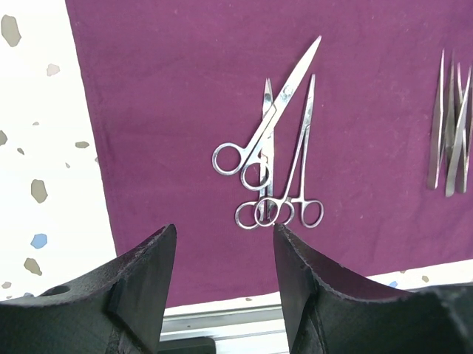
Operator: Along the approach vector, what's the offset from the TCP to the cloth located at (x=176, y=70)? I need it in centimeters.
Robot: 13.3 cm.
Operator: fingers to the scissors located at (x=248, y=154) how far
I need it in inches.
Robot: 4.5 in.
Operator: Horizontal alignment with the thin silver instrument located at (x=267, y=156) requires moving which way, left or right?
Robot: Right.
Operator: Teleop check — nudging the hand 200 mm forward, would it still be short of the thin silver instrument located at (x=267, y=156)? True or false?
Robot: False.
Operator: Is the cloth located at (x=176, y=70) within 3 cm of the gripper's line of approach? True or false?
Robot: False.
